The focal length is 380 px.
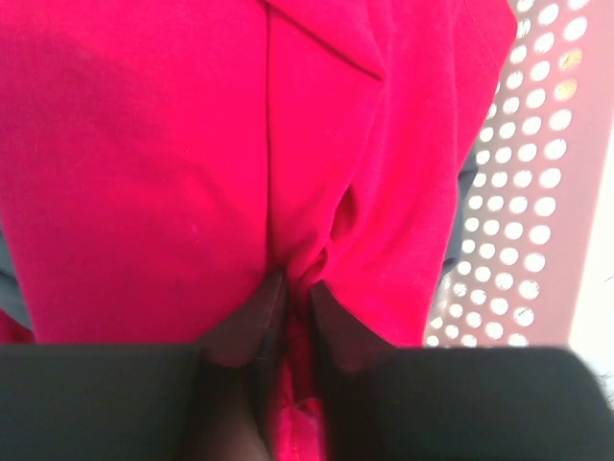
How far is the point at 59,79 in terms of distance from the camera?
0.319 feet

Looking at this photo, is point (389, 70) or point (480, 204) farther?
point (480, 204)

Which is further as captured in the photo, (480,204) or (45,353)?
(480,204)

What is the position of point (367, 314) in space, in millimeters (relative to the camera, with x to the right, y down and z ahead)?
(25, 29, 136)

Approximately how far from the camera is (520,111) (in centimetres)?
15.9

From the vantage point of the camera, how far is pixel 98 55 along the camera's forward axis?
0.098m

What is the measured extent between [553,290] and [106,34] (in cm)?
17.3

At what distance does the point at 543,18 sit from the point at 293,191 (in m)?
0.128

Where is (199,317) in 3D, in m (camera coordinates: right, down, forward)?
(-0.032, 0.027, 0.121)

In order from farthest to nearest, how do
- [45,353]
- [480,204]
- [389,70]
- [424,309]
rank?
[480,204]
[424,309]
[389,70]
[45,353]

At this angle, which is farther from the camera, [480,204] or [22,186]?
[480,204]

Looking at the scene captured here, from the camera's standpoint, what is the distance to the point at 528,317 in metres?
0.152

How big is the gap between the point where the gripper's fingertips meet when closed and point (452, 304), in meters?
0.090

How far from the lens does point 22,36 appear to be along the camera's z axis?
0.306ft

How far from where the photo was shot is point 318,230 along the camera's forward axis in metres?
0.118

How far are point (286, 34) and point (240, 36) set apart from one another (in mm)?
14

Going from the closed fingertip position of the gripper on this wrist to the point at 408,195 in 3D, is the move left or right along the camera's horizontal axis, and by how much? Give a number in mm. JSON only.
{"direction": "right", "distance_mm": 40}

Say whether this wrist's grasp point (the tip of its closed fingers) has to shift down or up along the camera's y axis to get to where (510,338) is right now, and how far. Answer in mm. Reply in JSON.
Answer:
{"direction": "down", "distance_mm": 26}

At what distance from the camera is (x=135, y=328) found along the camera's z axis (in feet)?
0.380

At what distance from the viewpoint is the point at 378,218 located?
13.2 cm

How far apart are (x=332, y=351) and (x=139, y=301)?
0.069m

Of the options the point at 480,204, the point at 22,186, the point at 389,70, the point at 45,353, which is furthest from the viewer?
the point at 480,204

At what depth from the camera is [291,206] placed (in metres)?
0.120

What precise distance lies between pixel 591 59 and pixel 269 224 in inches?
5.20

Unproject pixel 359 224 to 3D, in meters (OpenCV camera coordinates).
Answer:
(0.020, -0.003, 0.126)

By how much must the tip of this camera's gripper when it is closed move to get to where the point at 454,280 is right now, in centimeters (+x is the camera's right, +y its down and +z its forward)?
(8.0, 0.6, 4.0)

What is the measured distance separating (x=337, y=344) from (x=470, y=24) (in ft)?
0.429
